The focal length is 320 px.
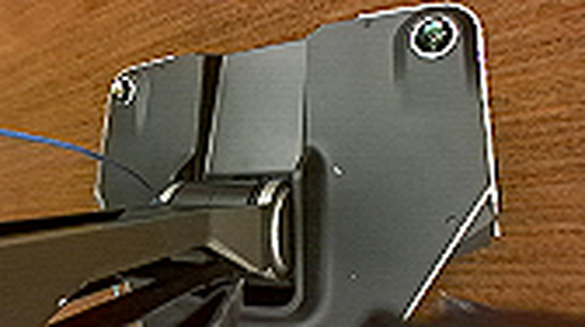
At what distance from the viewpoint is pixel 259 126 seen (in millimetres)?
528

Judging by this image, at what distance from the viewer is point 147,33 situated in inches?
35.76

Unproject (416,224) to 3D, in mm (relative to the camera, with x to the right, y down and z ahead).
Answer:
(155, 76, 392)

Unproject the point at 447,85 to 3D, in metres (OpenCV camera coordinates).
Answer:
(0.196, -0.099, 0.396)

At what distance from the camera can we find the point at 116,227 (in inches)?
7.96

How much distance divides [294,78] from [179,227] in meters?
0.340

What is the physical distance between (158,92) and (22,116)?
946 mm

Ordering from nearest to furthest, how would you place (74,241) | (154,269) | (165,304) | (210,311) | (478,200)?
1. (210,311)
2. (74,241)
3. (165,304)
4. (154,269)
5. (478,200)

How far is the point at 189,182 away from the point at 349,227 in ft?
0.715

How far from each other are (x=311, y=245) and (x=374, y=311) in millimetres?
111

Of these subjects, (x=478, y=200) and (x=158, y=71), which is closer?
(x=478, y=200)

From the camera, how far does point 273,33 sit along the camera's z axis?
73.8cm

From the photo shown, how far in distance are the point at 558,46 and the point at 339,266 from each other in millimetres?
525

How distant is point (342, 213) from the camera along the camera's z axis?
1.372 feet

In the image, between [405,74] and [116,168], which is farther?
[116,168]

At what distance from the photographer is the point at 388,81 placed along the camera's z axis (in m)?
0.425

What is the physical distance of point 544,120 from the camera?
54.2 centimetres

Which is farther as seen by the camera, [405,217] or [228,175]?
[228,175]

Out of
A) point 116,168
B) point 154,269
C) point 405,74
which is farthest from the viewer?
point 116,168

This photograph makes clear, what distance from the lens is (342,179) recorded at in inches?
16.76

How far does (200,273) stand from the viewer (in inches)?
11.15

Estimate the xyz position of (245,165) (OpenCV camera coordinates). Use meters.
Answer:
(-0.077, 0.003, 0.525)

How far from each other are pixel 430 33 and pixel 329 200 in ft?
0.830
